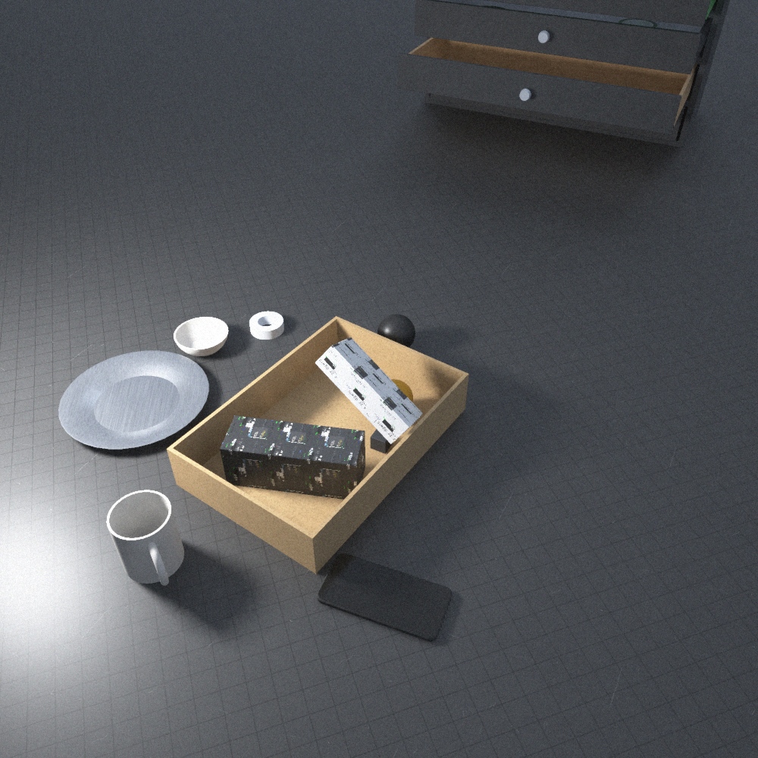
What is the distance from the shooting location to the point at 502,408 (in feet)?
3.84

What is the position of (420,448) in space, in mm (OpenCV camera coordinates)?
(61, 103, 1072)

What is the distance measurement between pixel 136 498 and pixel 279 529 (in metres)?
0.19

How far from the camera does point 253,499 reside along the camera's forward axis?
3.063 feet

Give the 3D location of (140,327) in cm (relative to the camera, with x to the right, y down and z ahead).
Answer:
(-43.9, -9.4, 133.4)

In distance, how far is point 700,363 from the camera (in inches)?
49.45

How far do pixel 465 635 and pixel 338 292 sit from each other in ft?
2.46

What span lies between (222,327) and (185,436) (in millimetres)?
322

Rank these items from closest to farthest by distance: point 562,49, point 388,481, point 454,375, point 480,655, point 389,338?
point 480,655
point 388,481
point 454,375
point 389,338
point 562,49

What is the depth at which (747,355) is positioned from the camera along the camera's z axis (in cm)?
127.3

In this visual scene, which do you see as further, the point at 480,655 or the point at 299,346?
the point at 299,346

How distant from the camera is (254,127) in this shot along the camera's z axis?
2.04 metres

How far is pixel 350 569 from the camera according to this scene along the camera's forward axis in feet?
3.06

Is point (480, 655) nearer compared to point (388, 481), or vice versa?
point (480, 655)

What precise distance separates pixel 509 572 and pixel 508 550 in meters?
0.03

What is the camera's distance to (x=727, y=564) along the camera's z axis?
0.95 metres

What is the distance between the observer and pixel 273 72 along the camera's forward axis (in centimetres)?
238.3
